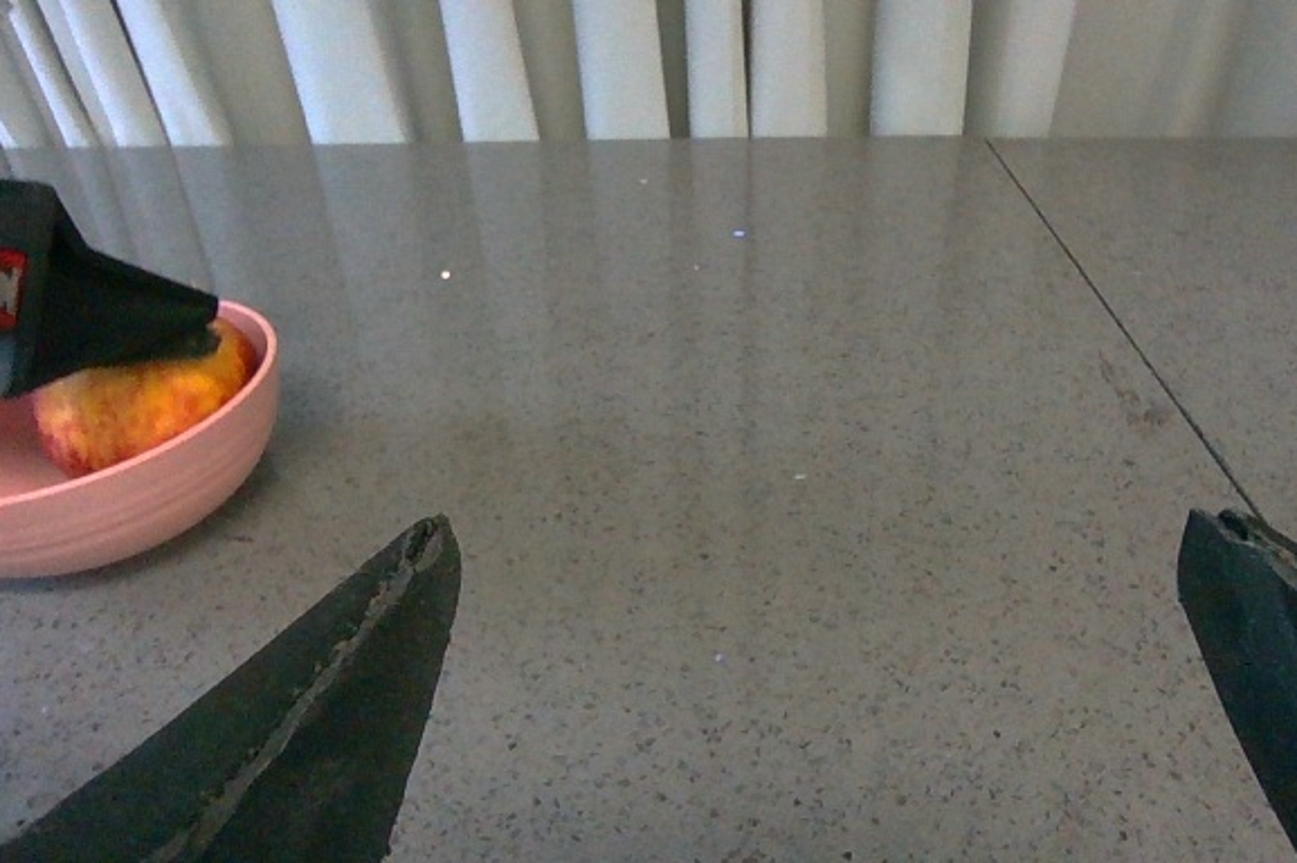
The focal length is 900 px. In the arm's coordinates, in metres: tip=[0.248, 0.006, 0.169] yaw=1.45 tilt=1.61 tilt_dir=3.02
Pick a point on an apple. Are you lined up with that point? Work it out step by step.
Apple: at (102, 414)
Going straight down, the gripper lands: below the image
Error right in the image ≈ -0.223 m
Error up in the image ≈ 0.175 m
Image right, in the arm's axes = (cos(yaw), sin(yaw)) = (cos(1.45), sin(1.45)) = (0.121, 0.993)
Image up, in the arm's axes = (-sin(yaw), cos(yaw)) = (-0.993, 0.121)
Move = error right × image right + error up × image up = -0.223 × (0.121, 0.993) + 0.175 × (-0.993, 0.121) = (-0.201, -0.200) m
New position = tip + move = (0.248, 0.006) + (-0.201, -0.200) = (0.047, -0.194) m
Length of the move = √((-0.201)² + (-0.200)²) = 0.284 m
Lined up (within 0.02 m)? 0.284 ≥ 0.02, so no
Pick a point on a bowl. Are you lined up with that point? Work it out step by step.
Bowl: at (61, 524)
Going straight down, the gripper lands: below the image
Error right in the image ≈ -0.212 m
Error up in the image ≈ 0.132 m
Image right, in the arm's axes = (cos(yaw), sin(yaw)) = (cos(1.45), sin(1.45)) = (0.121, 0.993)
Image up, in the arm's axes = (-sin(yaw), cos(yaw)) = (-0.993, 0.121)
Move = error right × image right + error up × image up = -0.212 × (0.121, 0.993) + 0.132 × (-0.993, 0.121) = (-0.157, -0.195) m
New position = tip + move = (0.248, 0.006) + (-0.157, -0.195) = (0.091, -0.189) m
Length of the move = √((-0.157)² + (-0.195)²) = 0.250 m
Lined up (within 0.02 m)? 0.250 ≥ 0.02, so no
